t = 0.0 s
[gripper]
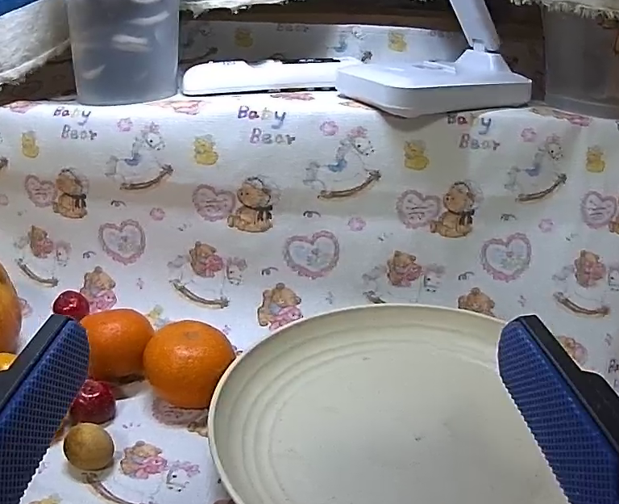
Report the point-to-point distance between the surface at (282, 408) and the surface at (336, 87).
21.6 centimetres

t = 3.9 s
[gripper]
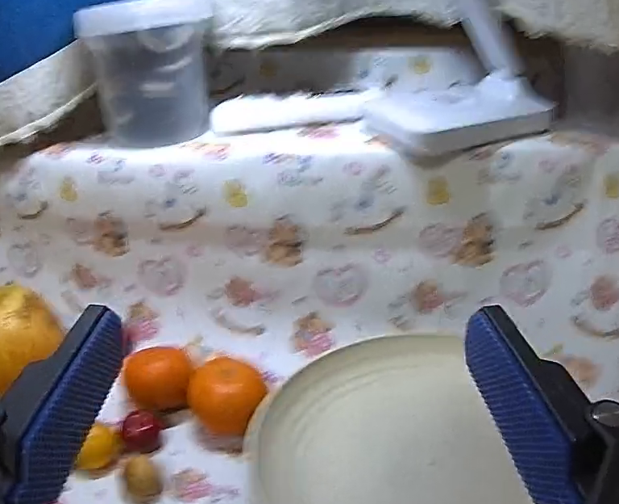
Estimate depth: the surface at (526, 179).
30.7 centimetres

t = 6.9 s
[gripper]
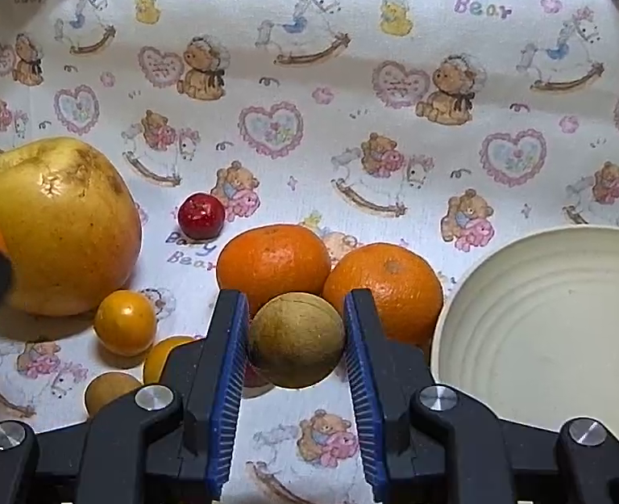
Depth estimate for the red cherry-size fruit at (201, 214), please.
26.4 centimetres

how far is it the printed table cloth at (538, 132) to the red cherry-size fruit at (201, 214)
18.6 centimetres

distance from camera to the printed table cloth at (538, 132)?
23.5 centimetres

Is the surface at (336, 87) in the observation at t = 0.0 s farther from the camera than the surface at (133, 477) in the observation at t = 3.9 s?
yes

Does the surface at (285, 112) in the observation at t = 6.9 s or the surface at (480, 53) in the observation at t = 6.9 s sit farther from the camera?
the surface at (285, 112) in the observation at t = 6.9 s

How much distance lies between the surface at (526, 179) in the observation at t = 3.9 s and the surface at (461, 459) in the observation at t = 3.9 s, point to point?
18.2 centimetres

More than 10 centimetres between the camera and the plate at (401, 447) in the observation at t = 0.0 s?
yes

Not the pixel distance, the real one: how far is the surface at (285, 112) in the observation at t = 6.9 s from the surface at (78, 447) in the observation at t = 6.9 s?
21.5 centimetres

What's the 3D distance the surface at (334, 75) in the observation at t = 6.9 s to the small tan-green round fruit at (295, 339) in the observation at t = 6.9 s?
16.8 centimetres

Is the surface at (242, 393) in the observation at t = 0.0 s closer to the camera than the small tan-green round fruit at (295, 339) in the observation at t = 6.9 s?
no

